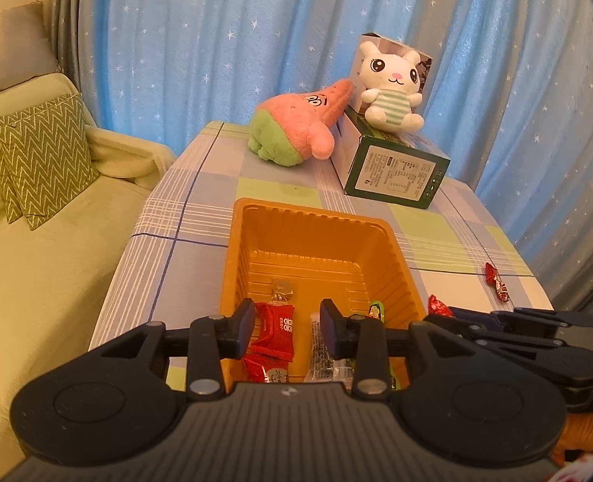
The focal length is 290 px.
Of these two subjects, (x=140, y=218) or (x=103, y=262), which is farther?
(x=103, y=262)

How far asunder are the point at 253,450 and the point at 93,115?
4.593 feet

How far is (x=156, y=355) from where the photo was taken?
0.241 ft

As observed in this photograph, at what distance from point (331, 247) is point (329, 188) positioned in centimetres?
18.8

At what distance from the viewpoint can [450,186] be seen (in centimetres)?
72.8

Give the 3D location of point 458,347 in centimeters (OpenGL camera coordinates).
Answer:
(5.2, -3.4, -7.6)

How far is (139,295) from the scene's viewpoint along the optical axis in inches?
11.31

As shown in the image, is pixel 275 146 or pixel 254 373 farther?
pixel 275 146

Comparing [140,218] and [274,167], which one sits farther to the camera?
[274,167]

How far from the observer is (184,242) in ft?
1.184

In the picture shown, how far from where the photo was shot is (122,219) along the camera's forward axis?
0.799 meters

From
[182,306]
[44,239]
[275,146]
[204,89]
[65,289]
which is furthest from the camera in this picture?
[204,89]

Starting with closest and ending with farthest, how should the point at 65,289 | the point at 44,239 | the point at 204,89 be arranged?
the point at 65,289 < the point at 44,239 < the point at 204,89

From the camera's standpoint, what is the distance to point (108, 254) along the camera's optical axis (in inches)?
27.24

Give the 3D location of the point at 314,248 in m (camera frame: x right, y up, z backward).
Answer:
(0.024, -0.011, -0.390)

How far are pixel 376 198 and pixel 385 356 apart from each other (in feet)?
1.667

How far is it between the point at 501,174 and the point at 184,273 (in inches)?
40.29

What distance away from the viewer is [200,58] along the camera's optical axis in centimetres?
76.7

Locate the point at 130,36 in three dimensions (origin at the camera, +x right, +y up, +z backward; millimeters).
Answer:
(-620, 769, -732)

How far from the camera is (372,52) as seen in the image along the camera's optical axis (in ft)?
1.472

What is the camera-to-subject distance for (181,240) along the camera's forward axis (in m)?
0.362

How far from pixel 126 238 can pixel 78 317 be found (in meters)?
0.282

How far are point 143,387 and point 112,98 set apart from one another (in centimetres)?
129.3
